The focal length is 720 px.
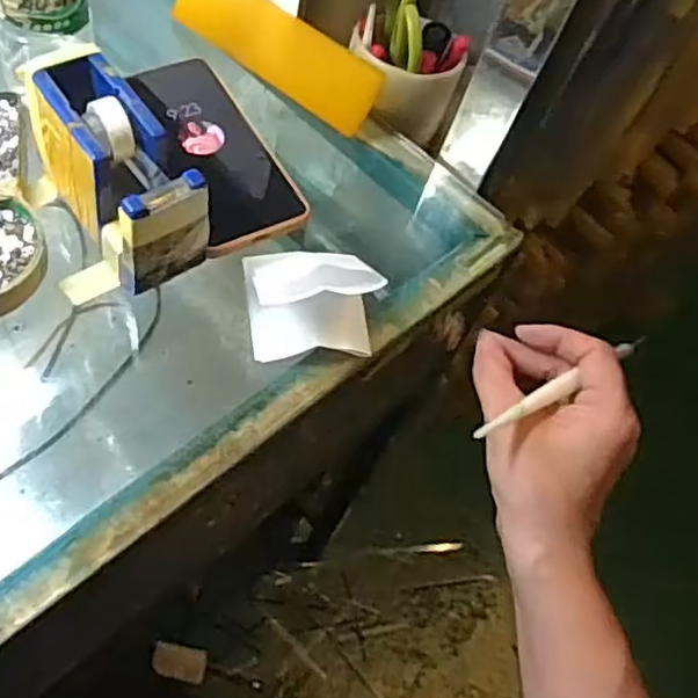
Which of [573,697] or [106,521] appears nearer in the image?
[106,521]

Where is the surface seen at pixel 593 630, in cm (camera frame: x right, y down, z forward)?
(10.6, 12.3, 38.1)

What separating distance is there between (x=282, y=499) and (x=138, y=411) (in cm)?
58.8

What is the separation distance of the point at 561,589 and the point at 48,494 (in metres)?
0.330

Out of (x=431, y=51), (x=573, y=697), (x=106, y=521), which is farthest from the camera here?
(x=431, y=51)

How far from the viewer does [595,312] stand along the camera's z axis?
3.403ft

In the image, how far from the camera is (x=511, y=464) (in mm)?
399

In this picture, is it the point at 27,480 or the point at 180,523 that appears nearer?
the point at 27,480

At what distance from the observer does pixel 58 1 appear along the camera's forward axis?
37.4 cm

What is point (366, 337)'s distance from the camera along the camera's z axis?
0.411 meters

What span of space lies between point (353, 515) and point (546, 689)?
750 mm

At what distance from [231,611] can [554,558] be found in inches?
30.67

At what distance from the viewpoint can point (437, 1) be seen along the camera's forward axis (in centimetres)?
52.1

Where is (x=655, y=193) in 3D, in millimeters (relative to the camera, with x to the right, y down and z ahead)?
(383, -209, 982)

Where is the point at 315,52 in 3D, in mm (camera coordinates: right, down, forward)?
(-23, -208, 479)

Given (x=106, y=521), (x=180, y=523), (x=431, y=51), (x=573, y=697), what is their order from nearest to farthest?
1. (x=106, y=521)
2. (x=573, y=697)
3. (x=431, y=51)
4. (x=180, y=523)

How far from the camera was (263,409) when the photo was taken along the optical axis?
388 millimetres

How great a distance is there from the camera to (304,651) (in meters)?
1.078

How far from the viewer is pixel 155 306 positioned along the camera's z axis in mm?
582

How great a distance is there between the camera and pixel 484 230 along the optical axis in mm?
479

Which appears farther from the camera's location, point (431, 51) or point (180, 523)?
point (180, 523)

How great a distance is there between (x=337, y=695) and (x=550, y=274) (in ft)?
2.067

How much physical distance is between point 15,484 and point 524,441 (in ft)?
1.111
